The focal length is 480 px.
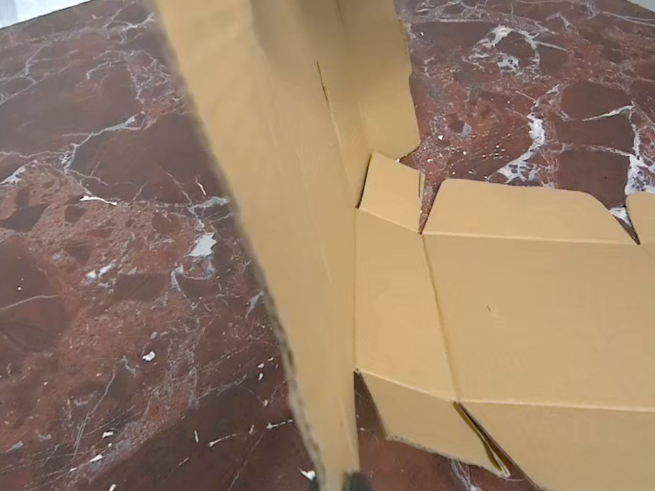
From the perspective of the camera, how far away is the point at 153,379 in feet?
0.892

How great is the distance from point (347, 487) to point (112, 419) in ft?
0.692

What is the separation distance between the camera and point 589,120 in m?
0.409

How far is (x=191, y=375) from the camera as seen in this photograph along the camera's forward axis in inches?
10.75

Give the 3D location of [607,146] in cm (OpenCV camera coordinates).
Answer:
(23.5, -7.8, 38.8)

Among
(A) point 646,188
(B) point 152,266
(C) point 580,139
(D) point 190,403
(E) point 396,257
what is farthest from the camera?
(C) point 580,139

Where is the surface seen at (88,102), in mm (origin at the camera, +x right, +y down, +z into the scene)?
(-207, -118, 422)

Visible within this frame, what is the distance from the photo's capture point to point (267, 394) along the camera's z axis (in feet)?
0.872

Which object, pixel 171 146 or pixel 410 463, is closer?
pixel 410 463

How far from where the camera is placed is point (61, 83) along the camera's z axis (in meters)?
0.440

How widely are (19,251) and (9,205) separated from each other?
0.046m

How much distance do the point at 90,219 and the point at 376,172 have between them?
20.6 cm

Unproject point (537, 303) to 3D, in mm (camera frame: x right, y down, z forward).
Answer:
(119, 30, 266)

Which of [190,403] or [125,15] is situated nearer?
[190,403]

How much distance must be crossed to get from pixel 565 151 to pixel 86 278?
367 mm

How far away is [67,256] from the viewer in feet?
1.058

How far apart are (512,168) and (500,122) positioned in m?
0.055

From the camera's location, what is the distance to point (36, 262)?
32.1 centimetres

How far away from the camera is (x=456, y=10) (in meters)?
0.528

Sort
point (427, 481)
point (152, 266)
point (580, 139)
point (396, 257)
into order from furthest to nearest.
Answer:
point (580, 139)
point (152, 266)
point (396, 257)
point (427, 481)

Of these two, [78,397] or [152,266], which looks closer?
[78,397]

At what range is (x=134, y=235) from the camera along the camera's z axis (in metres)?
0.333

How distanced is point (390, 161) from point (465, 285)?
0.412ft
